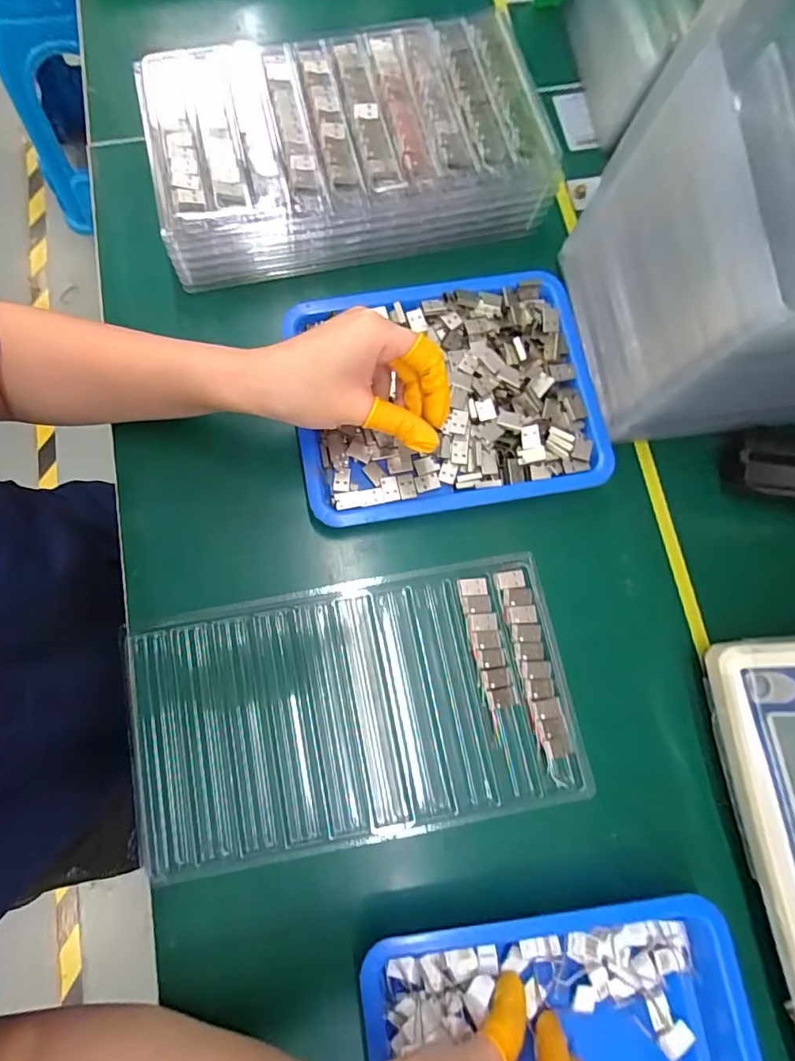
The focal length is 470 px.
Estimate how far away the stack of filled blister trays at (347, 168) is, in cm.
36.8
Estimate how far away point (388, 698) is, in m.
0.313
